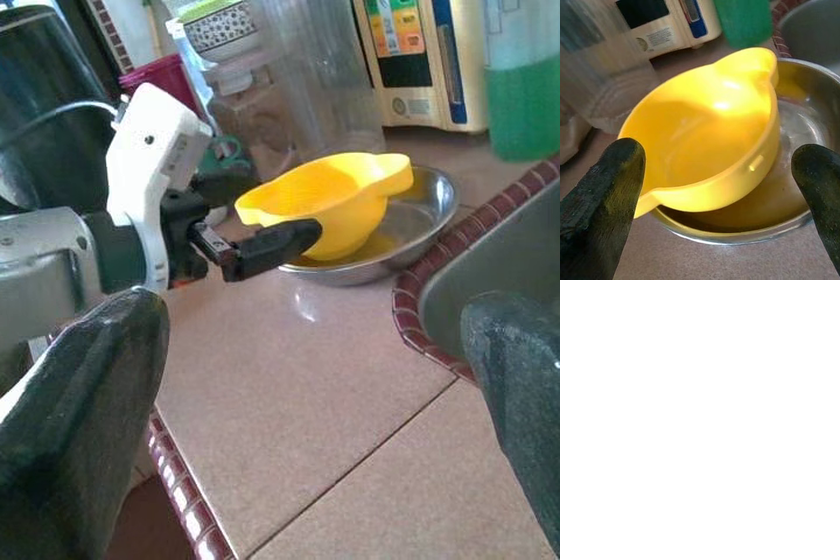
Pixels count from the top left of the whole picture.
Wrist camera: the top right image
Operator: how about point (765, 257), is it farther than 20 centimeters from the camera
Robot: Nope.
Operator: What's the camera's distance to the shallow steel dish at (832, 117)? No need to be exact.
Robot: About 16 centimeters.
Operator: I want to know how far point (751, 27) is from the camera. No need to be exact.
Robot: About 26 centimeters.
Operator: How far is point (639, 226) from where the picture was taken? No need to be exact.
Robot: About 19 centimeters.
Operator: Estimate the true distance between point (639, 226) and the shallow steel dish at (832, 117). No need to be exact.
Robot: About 17 centimeters.
Operator: I'd like the distance from the camera to point (602, 91). No need to be exact.
Robot: About 22 centimeters.
